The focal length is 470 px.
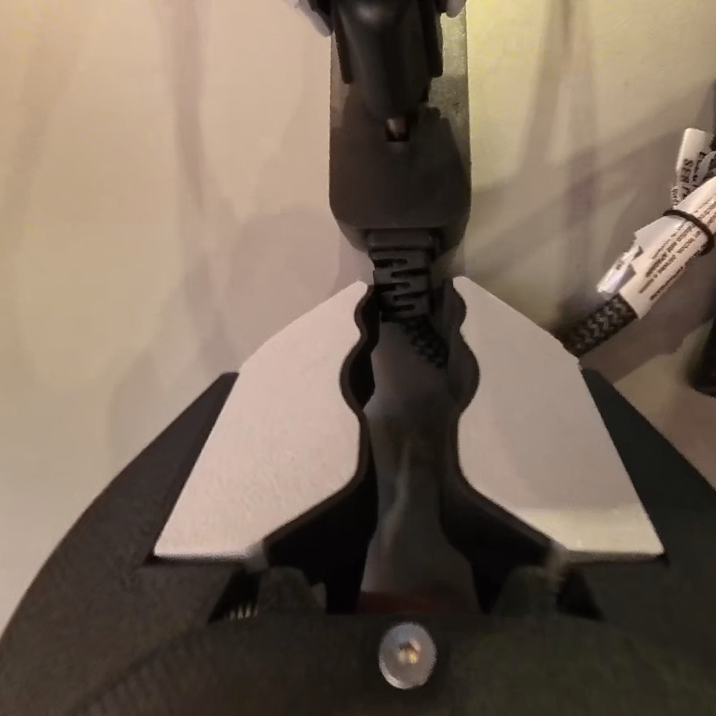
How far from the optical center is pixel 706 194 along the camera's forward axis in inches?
4.21

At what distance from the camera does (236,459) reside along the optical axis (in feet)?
0.260

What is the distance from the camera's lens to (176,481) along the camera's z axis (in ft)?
0.253

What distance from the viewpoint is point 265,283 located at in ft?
0.495

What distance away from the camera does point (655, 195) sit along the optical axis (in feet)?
0.431

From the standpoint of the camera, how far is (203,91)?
15.9cm

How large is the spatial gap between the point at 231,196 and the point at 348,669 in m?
0.140

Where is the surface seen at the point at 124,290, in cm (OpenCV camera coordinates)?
(-7.3, -2.3, 15.9)

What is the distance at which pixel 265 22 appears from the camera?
157mm

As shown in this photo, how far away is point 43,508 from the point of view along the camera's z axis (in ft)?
0.517

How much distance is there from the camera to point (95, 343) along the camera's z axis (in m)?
0.159

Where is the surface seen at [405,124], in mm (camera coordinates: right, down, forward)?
(12, -60, 114)

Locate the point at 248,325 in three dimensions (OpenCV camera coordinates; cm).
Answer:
(-3.3, -1.2, 15.1)
